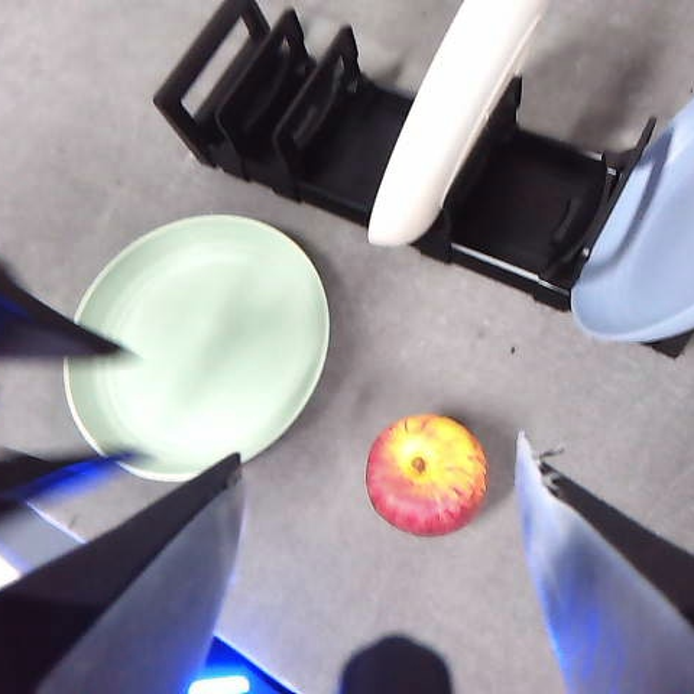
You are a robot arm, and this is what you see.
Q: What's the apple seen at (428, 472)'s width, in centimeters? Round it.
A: 7 centimeters.
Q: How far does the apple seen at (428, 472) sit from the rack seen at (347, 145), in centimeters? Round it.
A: 28 centimeters.
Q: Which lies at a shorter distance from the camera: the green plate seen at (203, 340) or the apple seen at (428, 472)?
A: The apple.
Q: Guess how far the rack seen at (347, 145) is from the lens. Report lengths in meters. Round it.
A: 0.52 meters.
